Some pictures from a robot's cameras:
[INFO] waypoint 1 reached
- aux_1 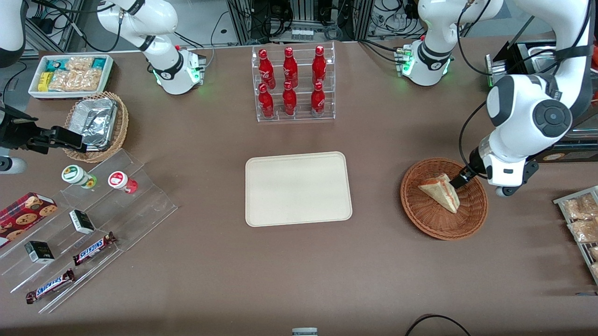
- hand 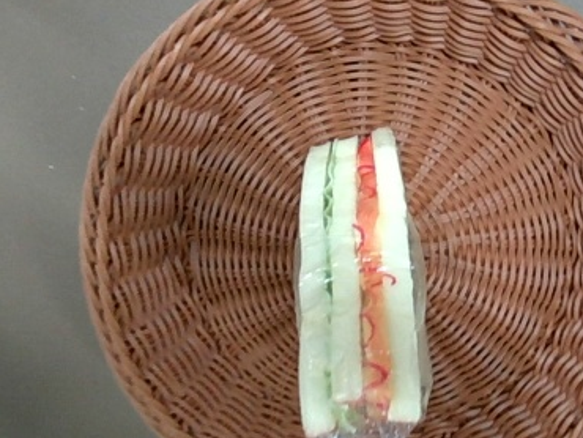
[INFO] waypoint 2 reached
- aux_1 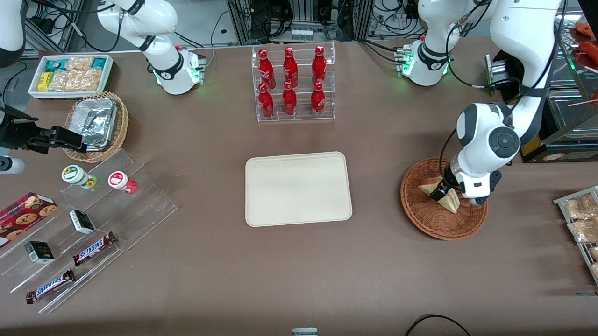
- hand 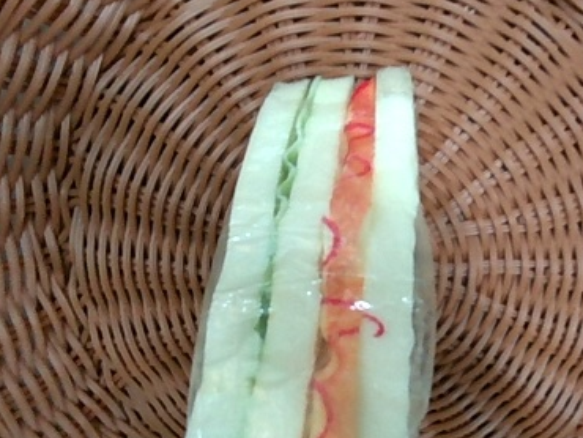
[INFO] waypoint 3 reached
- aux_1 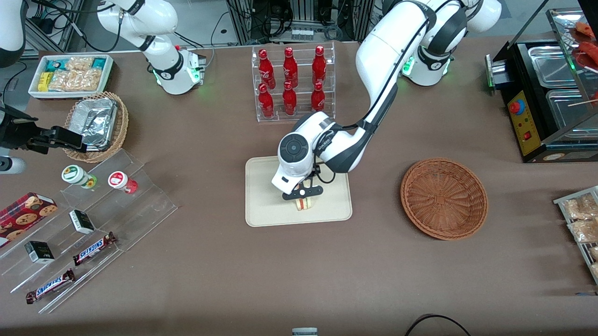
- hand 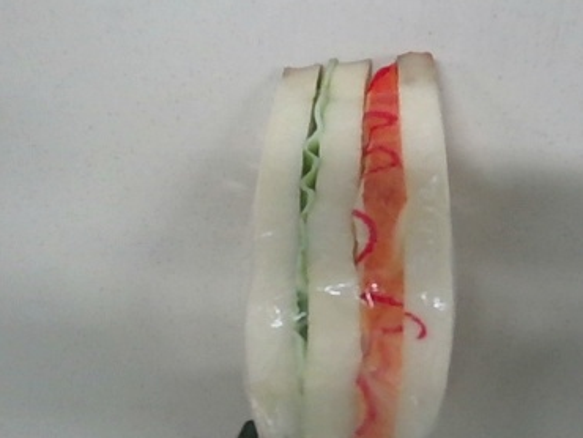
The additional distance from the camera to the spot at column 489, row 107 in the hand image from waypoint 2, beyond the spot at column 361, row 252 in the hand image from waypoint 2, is 0.06 m.
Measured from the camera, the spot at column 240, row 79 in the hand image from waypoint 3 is 0.20 m away.
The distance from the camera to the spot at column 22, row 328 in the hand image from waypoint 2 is 0.23 m.
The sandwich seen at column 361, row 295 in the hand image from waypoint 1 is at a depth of 0.25 m.
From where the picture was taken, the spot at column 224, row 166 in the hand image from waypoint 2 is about 0.22 m away.
